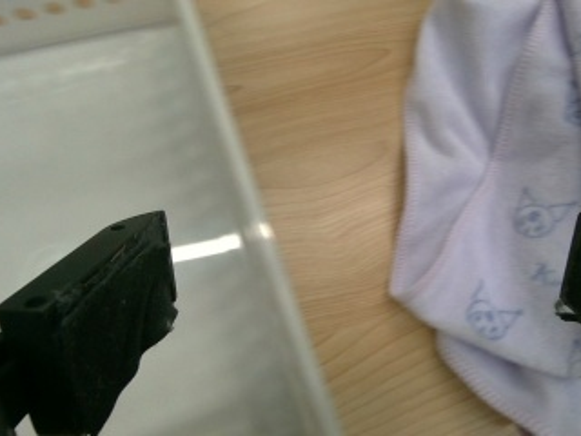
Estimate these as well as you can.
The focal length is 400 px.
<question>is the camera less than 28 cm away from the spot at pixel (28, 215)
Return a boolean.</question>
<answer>True</answer>
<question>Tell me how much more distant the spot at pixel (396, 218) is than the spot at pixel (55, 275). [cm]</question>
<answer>~16 cm.</answer>
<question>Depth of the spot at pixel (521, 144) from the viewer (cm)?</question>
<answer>~21 cm.</answer>
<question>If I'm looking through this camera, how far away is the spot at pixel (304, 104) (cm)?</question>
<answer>~24 cm.</answer>
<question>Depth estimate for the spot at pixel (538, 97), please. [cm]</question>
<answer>~20 cm.</answer>
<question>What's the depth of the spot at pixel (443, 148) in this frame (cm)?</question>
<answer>~22 cm.</answer>
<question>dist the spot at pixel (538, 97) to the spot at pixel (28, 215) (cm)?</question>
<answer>~28 cm.</answer>
